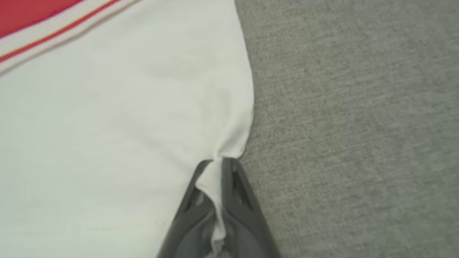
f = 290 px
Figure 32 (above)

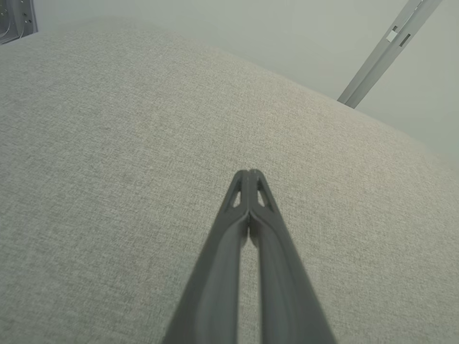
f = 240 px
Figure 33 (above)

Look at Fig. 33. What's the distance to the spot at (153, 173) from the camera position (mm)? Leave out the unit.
184
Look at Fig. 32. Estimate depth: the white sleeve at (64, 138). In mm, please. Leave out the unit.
97
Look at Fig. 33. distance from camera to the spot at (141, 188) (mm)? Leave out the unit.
173
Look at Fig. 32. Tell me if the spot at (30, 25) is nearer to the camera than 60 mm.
No.
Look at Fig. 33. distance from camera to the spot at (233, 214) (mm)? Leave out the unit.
79
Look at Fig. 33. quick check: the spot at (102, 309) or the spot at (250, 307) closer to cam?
spot at (102, 309)
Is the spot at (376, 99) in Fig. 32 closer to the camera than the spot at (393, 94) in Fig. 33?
Yes.
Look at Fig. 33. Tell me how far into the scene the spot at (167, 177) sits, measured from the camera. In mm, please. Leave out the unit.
185
